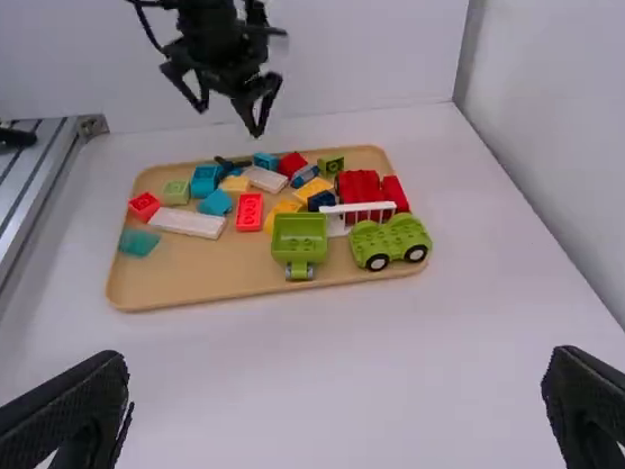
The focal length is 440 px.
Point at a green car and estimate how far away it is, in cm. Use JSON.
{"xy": [400, 237], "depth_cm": 53.2}
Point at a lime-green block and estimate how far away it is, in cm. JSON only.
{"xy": [175, 192], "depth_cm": 60.5}
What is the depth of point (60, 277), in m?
0.525
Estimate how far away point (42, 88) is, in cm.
69.4
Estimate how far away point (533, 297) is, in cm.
50.3
